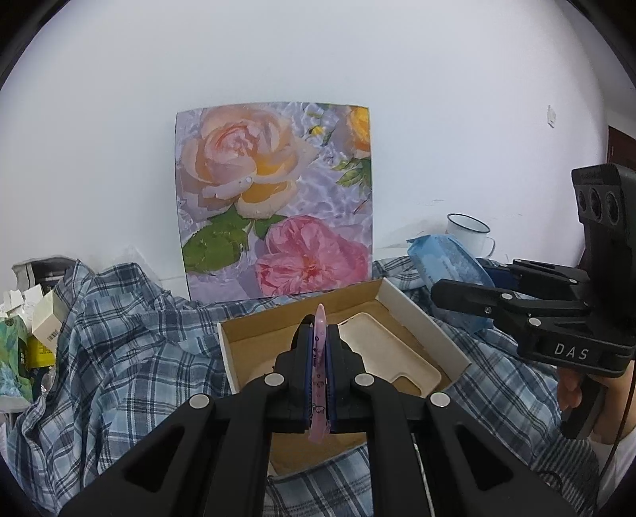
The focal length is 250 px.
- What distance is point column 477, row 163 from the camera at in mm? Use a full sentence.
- In camera coordinates, point column 477, row 163 has a depth of 516 mm.
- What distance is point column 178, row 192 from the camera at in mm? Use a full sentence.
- In camera coordinates, point column 178, row 192 has a depth of 296 mm.
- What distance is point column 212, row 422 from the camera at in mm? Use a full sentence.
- In camera coordinates, point column 212, row 422 has a depth of 61 mm.
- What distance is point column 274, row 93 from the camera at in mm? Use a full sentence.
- In camera coordinates, point column 274, row 93 has a depth of 317 mm.
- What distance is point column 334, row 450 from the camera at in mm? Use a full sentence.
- In camera coordinates, point column 334, row 450 has a depth of 185 mm.
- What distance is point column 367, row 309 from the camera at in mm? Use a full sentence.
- In camera coordinates, point column 367, row 309 has a depth of 353 mm.
